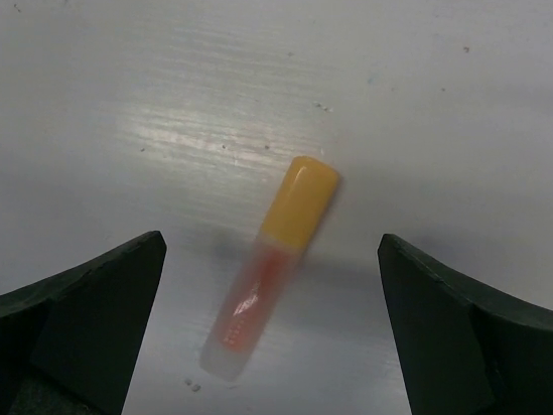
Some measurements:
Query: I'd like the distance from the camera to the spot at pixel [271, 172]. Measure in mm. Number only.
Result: 201
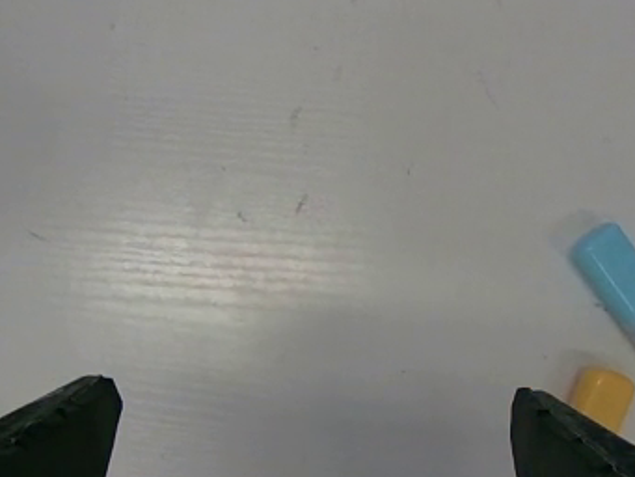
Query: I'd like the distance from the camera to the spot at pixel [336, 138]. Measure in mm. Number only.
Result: 333
